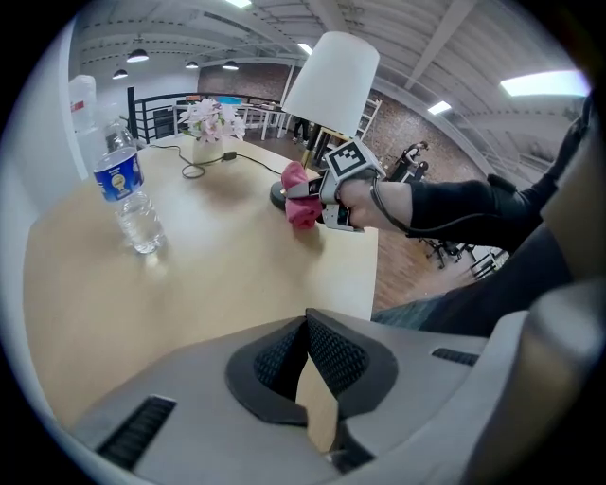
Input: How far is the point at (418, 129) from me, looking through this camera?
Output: 106.9 in
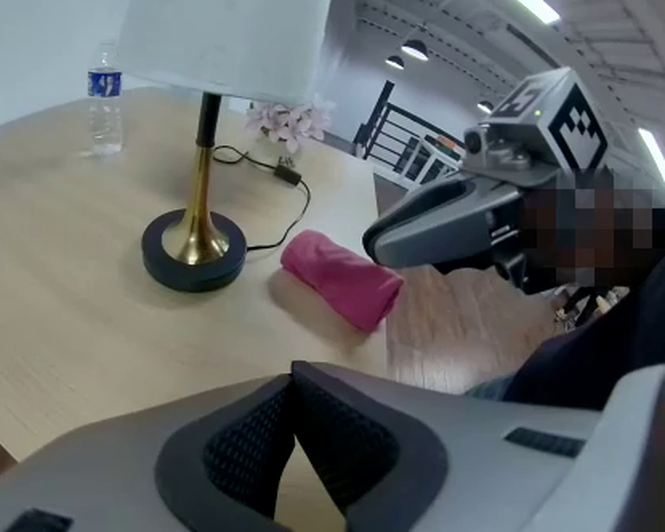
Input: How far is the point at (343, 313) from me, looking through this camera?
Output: 12.3 in
